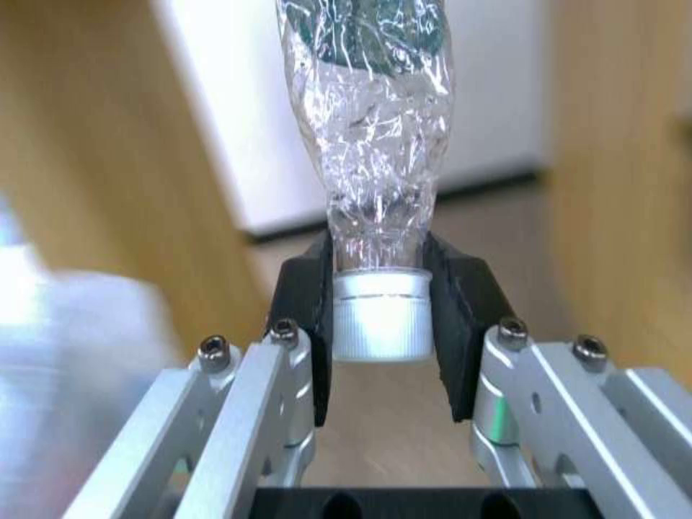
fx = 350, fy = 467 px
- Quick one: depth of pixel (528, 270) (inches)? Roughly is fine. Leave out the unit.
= 30
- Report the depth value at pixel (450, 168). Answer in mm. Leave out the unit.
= 941
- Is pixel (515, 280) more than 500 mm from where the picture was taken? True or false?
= true
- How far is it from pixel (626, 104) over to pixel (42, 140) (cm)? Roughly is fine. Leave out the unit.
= 68
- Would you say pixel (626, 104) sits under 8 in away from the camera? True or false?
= false
